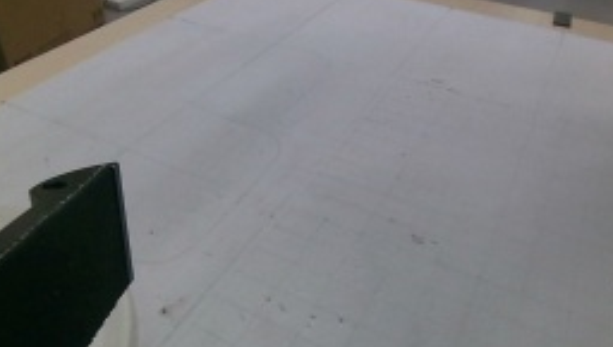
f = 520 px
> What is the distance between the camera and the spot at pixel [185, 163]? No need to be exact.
36 centimeters.
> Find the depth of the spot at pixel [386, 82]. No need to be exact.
46 centimeters.
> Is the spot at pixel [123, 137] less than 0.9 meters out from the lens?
Yes.
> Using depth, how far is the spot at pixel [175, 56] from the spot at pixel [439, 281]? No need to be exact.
33 centimeters.
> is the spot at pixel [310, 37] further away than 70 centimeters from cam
No.
